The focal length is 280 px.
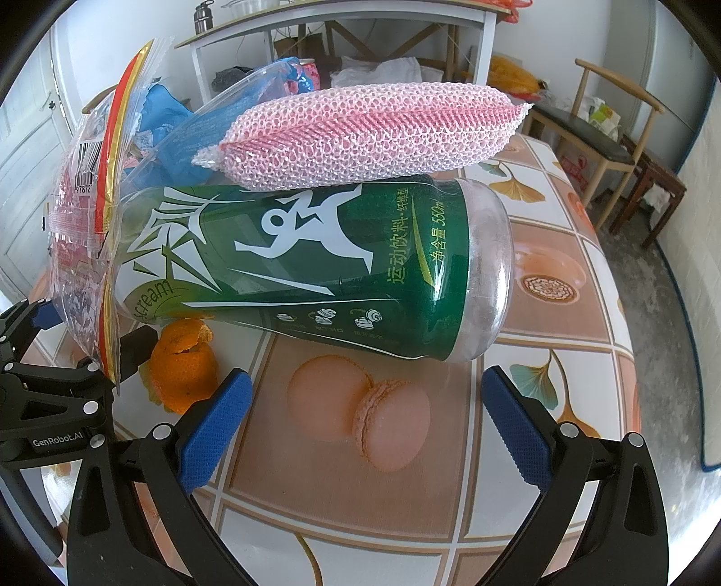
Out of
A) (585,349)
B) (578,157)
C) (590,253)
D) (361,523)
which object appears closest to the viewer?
(361,523)

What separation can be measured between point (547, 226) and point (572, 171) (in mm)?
1266

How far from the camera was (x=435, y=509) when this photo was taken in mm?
89

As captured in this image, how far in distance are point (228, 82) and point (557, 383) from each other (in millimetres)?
1465

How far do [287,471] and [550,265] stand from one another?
7.35 inches

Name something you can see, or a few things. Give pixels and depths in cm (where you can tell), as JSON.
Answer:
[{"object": "pink mesh sponge", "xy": [360, 135]}, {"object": "orange peel", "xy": [184, 369]}, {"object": "white side table", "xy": [405, 14]}, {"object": "patterned tablecloth", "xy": [563, 270], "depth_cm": 15.0}, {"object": "green drink bottle", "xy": [315, 270]}]

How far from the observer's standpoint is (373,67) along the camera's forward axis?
3.404 ft

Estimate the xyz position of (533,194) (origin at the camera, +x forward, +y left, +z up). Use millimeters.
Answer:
(195, -140, 89)

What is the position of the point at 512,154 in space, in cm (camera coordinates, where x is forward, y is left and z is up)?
(23.7, -15.2, 15.2)

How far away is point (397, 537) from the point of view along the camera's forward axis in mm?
81

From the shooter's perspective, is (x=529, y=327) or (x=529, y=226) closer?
(x=529, y=327)

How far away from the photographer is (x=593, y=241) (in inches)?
6.57

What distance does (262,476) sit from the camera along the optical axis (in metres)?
0.10

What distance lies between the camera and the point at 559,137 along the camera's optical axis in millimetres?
895

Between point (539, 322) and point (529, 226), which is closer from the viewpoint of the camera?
point (539, 322)

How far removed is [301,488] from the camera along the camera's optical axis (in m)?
0.10

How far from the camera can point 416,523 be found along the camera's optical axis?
8.5cm

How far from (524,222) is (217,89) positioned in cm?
138.1
